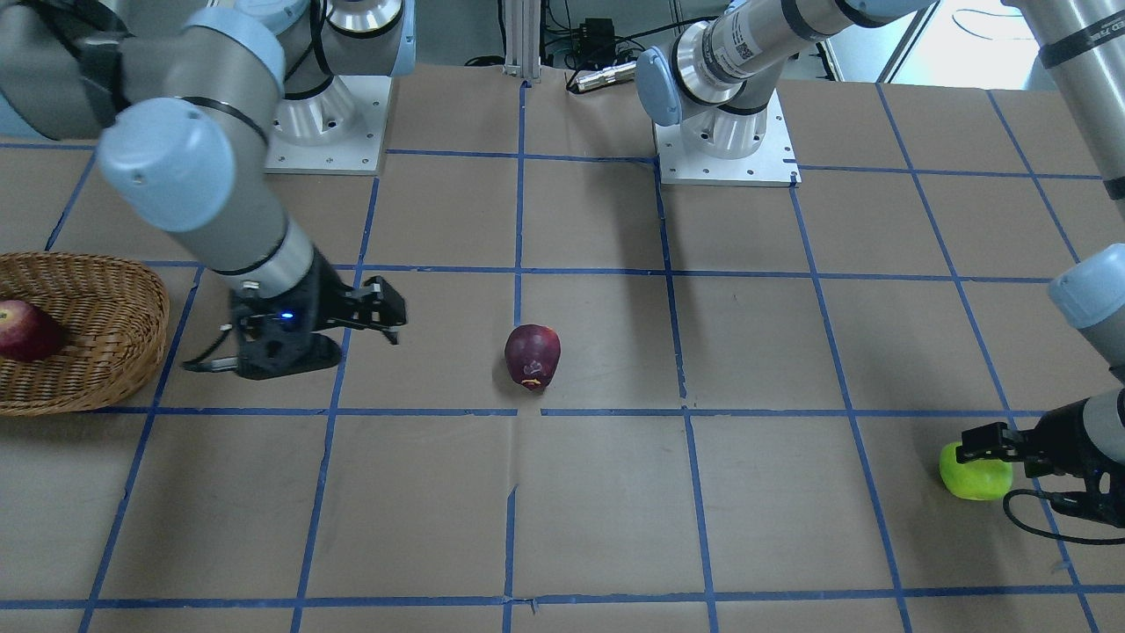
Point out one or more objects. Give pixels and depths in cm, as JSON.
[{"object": "dark red apple", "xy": [531, 351], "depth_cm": 82.8}, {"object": "red yellow apple", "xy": [27, 334], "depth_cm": 79.9}, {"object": "aluminium frame post", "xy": [521, 18], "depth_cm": 108.9}, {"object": "woven wicker basket", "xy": [115, 312], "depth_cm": 88.5}, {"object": "green apple", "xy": [979, 479], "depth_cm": 76.9}]
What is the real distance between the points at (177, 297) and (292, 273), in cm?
54.9
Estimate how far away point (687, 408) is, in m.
0.87
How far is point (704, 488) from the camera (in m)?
0.81
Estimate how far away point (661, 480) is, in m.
0.81
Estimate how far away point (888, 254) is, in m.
1.02
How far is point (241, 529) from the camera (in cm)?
76.4
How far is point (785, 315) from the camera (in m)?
0.95
